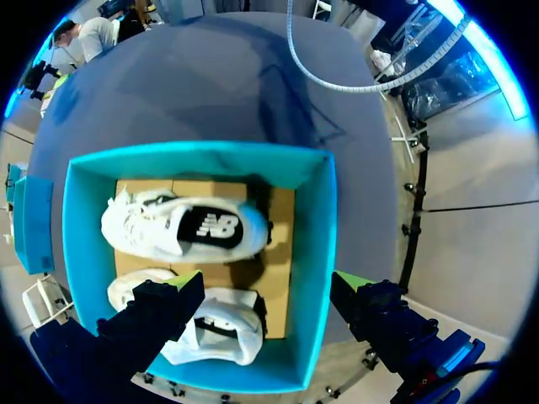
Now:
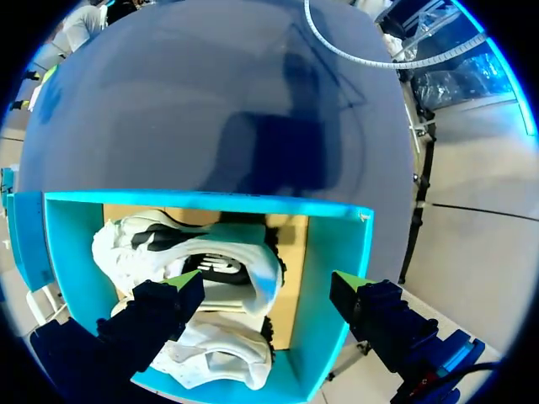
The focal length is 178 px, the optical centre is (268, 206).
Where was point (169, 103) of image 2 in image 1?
[181, 107]
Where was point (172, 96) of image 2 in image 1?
[183, 102]
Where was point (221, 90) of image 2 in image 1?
[223, 99]
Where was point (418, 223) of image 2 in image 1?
[417, 231]
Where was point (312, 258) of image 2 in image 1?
[298, 229]
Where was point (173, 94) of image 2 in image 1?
[184, 101]
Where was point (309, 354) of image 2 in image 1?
[302, 327]
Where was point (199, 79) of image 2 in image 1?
[205, 90]
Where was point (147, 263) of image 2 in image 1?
[154, 214]
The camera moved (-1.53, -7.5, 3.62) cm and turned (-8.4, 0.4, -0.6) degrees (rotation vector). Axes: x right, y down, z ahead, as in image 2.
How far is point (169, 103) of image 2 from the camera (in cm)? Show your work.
Match in image 1: (181, 107)
Lens distortion: too large to triangulate
Depth ≈ 22.4 cm
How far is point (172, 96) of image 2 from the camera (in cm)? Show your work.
Match in image 1: (183, 102)
Lens distortion: too large to triangulate
Depth ≈ 22.3 cm
